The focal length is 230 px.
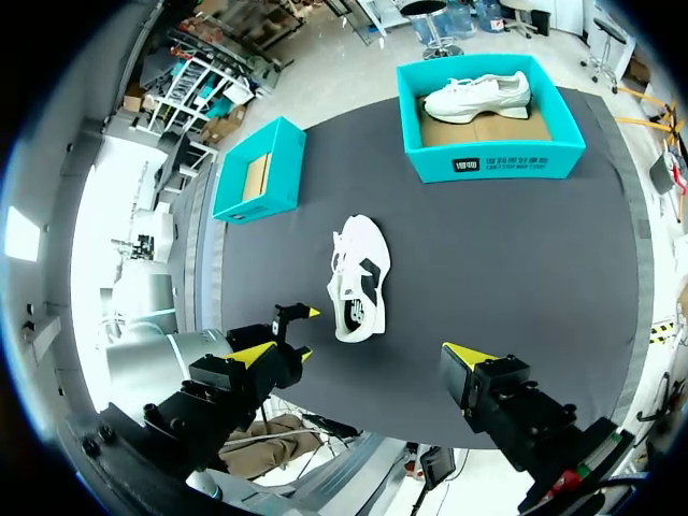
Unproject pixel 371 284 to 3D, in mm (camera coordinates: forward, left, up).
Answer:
(487, -23, -43)

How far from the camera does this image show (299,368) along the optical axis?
0.949 ft

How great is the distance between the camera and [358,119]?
1.999 feet

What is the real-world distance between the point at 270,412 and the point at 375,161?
2.318 metres

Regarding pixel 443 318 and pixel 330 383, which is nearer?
pixel 443 318

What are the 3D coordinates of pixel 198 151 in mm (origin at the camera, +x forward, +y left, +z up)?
(2945, 2966, 2074)

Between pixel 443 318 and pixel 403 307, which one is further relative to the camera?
pixel 403 307

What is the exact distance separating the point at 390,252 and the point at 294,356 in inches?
12.97

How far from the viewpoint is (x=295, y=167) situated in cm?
66.9

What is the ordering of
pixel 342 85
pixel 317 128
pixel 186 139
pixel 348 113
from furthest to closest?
pixel 186 139
pixel 342 85
pixel 317 128
pixel 348 113

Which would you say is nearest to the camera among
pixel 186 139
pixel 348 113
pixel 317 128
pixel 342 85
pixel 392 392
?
pixel 392 392

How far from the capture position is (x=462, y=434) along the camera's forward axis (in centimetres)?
39.2

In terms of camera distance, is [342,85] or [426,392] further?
[342,85]

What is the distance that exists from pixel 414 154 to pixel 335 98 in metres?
1.977

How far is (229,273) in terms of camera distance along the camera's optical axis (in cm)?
86.6

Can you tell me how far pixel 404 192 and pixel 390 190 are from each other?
38 mm

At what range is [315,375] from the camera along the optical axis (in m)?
0.605

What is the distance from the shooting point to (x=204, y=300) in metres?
1.172

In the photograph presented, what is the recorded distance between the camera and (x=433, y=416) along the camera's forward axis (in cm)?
43.5

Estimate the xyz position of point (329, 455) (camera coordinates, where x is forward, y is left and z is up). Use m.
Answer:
(1.064, 0.203, -1.230)

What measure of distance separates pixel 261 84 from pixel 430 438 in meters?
3.787

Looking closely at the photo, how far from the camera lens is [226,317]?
0.867m

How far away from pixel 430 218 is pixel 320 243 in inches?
12.11
